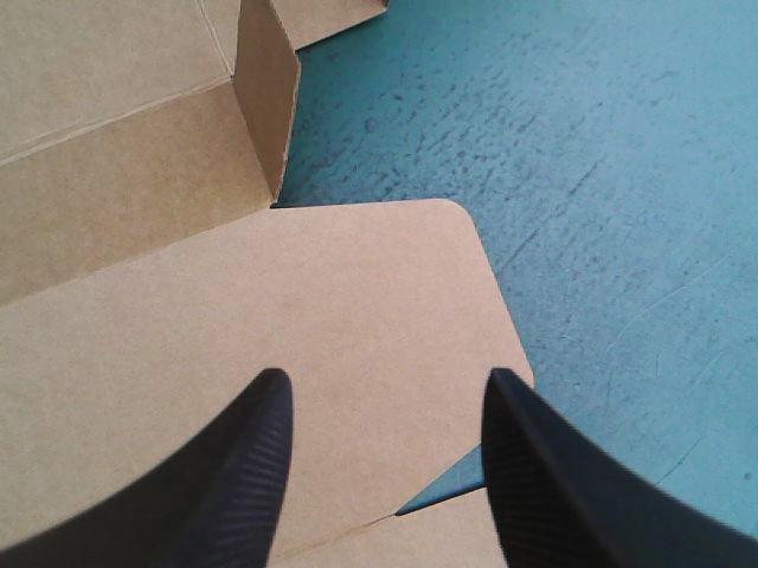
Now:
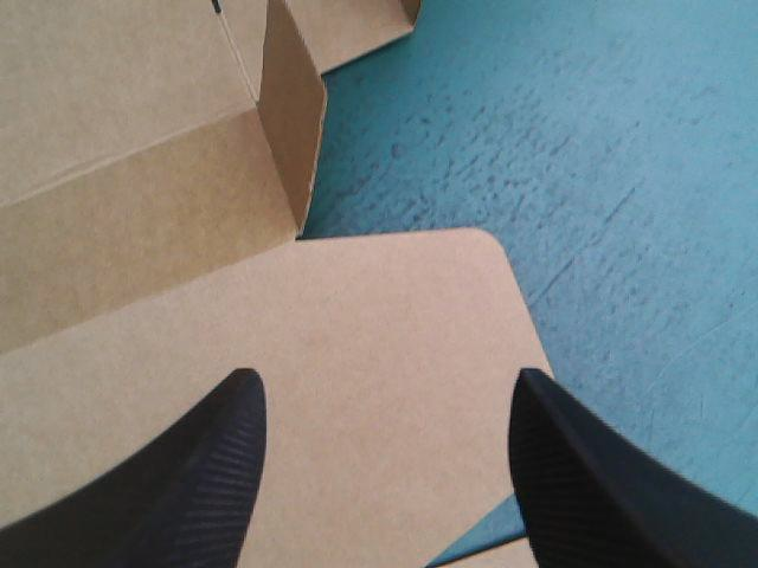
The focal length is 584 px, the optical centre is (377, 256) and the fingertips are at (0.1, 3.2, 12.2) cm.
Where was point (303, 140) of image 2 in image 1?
[277, 113]
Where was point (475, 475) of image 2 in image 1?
[443, 427]
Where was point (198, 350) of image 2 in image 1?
[174, 312]
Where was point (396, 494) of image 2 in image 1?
[368, 446]
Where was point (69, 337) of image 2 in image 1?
[44, 299]
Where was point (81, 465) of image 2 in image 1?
[59, 421]
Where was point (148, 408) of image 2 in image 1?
[125, 367]
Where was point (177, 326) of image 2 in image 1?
[152, 289]
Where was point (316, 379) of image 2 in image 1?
[291, 339]
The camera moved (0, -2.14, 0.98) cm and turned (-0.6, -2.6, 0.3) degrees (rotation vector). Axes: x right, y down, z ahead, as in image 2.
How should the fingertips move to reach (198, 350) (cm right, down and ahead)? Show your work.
Match in image 1: (174, 312)
Lens distortion: small
With the camera's turn undone = (174, 312) rotated by (0.6, 2.6, -0.3) degrees = (204, 306)
Disparity in y = 306 - 350 = -44 px
Pixels from centre = 306 - 256 = 50 px
Depth = (focal length × move down - pixels from centre × move ahead) / disparity = (584 × (-2.14) - 50 × 0.98) / (-44) = (-1249.76 - 49) / (-44) = -1298.76 / (-44) = 29.5 cm
Right of the camera = (x - centre x) × depth / focal length = (198 - 377) × 29.5 / 584 = -9.0 cm
Down from the camera = (y - centre y) × depth / focal length = (350 - 256) × 29.5 / 584 = 4.7 cm
From the fingertips = (right, down, depth) - fingertips = (-9.0, 4.7, 29.5) - (0.1, 3.2, 12.2) = (-9.1, 1.5, 17.3) cm
If I closed now, would that point be between the fingertips? no
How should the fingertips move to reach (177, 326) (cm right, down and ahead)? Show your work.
Match in image 1: (152, 289)
Lens distortion: small
With the camera's turn undone = (152, 289) rotated by (0.6, 2.6, -0.3) degrees = (182, 283)
Disparity in y = 283 - 326 = -43 px
Pixels from centre = 283 - 256 = 27 px
Depth = (focal length × move down - pixels from centre × move ahead) / disparity = (584 × (-2.14) - 27 × 0.98) / (-43) = (-1249.76 - 26.46) / (-43) = -1276.22 / (-43) = 29.7 cm
Right of the camera = (x - centre x) × depth / focal length = (177 - 377) × 29.7 / 584 = -10.2 cm
Down from the camera = (y - centre y) × depth / focal length = (326 - 256) × 29.7 / 584 = 3.6 cm
From the fingertips = (right, down, depth) - fingertips = (-10.2, 3.6, 29.7) - (0.1, 3.2, 12.2) = (-10.3, 0.4, 17.5) cm
If I closed now, would that point be between the fingertips? no
